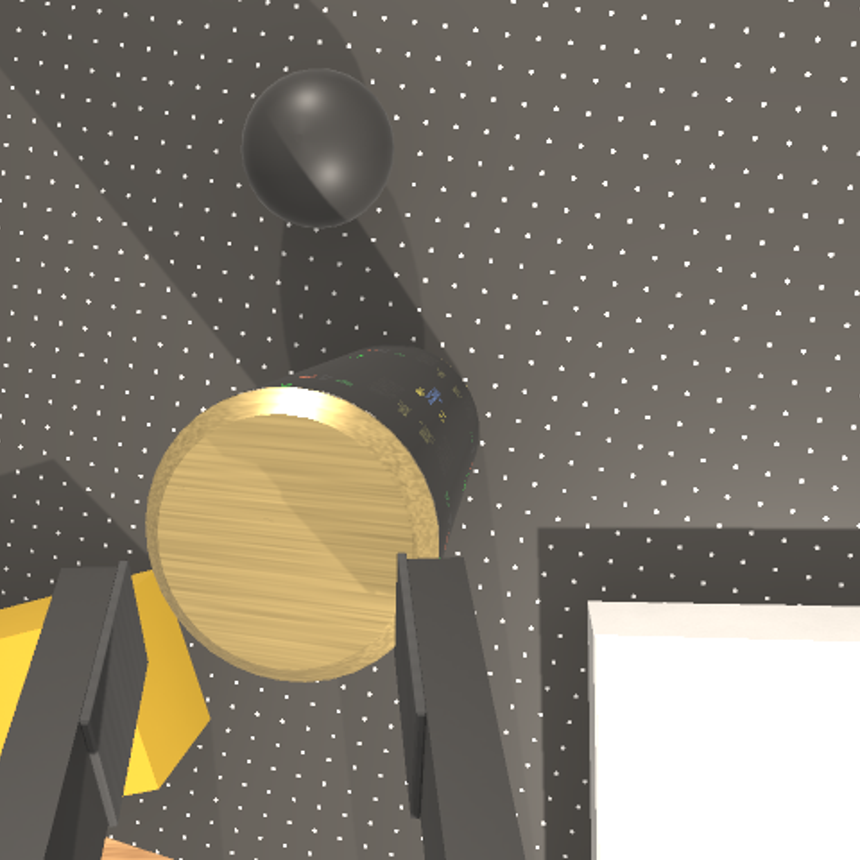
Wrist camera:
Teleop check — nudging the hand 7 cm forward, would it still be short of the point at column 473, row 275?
Yep.
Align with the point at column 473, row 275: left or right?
Right.
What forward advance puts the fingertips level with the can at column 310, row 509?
1.9 cm.
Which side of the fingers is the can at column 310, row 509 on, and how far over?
Right by 0.7 cm.
